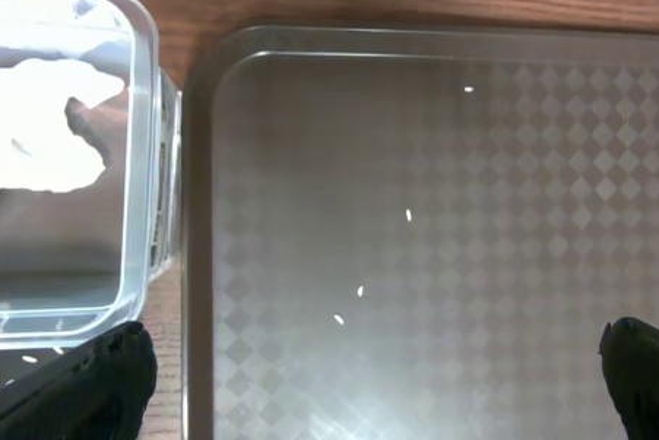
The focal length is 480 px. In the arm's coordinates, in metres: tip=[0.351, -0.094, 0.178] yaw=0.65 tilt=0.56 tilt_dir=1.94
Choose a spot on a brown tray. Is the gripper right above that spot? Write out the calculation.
Brown tray: pixel (474, 190)
Where the gripper would land: (318, 259)
Offset right in the image ~ 0.095 m
Offset up in the image ~ 0.042 m
Image right, in the arm's axes = (cos(yaw), sin(yaw)) = (cos(0.65), sin(0.65)) = (0.796, 0.605)
Image up, in the arm's axes = (-sin(yaw), cos(yaw)) = (-0.605, 0.796)
Move = offset right * image right + offset up * image up = 0.095 * (0.796, 0.605) + 0.042 * (-0.605, 0.796) = (0.050, 0.091) m
New position = tip + move = (0.351, -0.094) + (0.050, 0.091) = (0.401, -0.003) m
Distance to move = sqrt(0.050**2 + 0.091**2) = 0.104 m
Lined up (within 0.02 m)? 0.104 >= 0.02, so no
